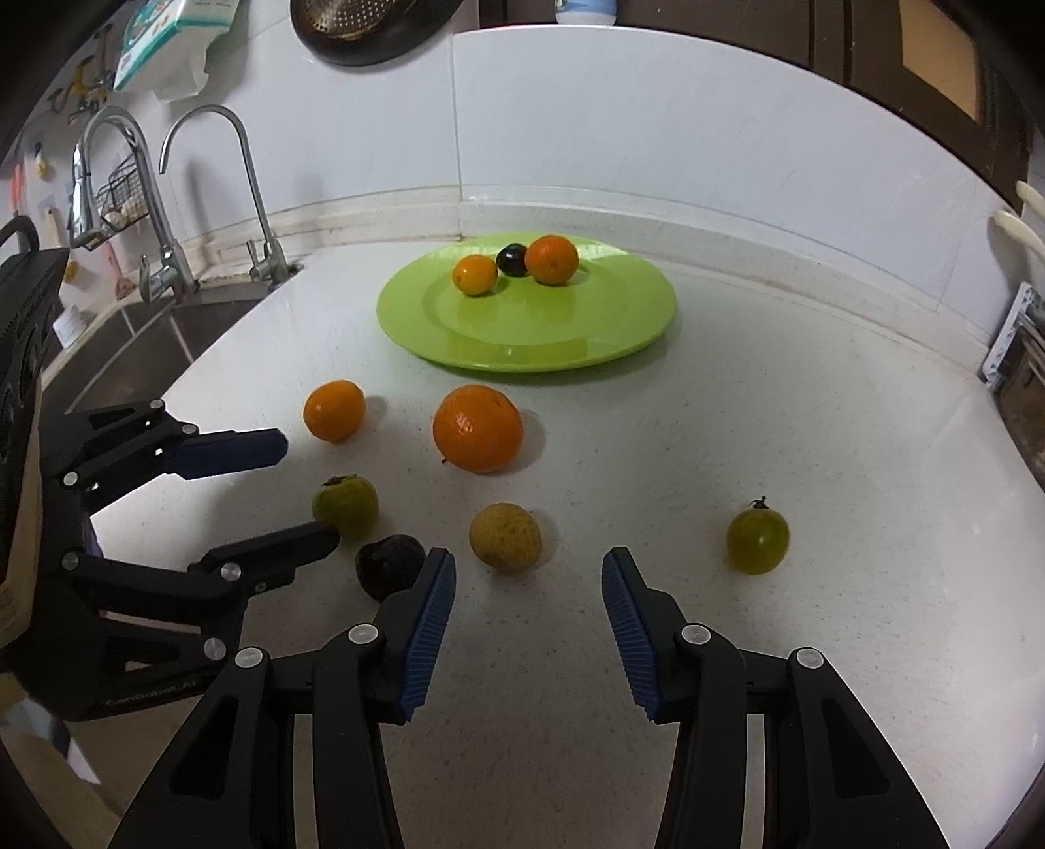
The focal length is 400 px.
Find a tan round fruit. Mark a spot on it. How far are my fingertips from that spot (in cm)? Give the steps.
Where the fingertips would meet: pixel (531, 559), depth ≈ 12.9 cm
Tan round fruit: pixel (502, 535), depth ≈ 14.3 cm
Forward = object depth − fingertip depth = 14.3 − 12.9 = 1.4 cm
Right of the fingertips ≈ -1.0 cm
Down from the fingertips ≈ -0.5 cm
Total distance = √(forward² + right² + down²) = √(1.4² + (-1.0)² + (-0.5)²) = 1.8 cm
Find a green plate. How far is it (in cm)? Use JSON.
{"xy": [618, 302], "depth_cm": 27.7}
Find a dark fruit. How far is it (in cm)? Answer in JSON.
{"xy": [390, 564], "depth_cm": 13.2}
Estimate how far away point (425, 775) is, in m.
0.101
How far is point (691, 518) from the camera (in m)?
0.169
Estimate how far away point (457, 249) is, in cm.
33.0
